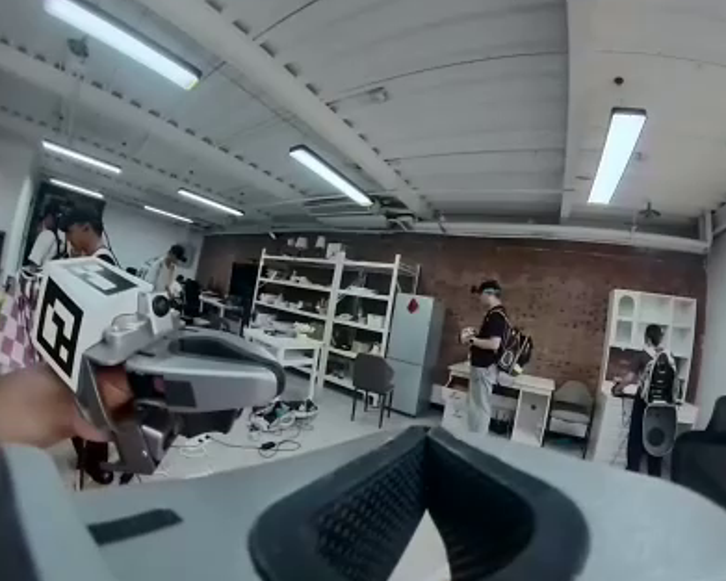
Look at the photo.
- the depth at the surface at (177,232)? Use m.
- The depth is 6.394 m.
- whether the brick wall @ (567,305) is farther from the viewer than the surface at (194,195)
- no
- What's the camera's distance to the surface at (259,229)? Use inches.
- That's 238.6 in.
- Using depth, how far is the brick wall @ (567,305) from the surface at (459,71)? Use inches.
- About 112.2 in, straight-line.
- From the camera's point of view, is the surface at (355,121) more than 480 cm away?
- no
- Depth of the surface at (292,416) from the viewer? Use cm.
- That's 270.6 cm.
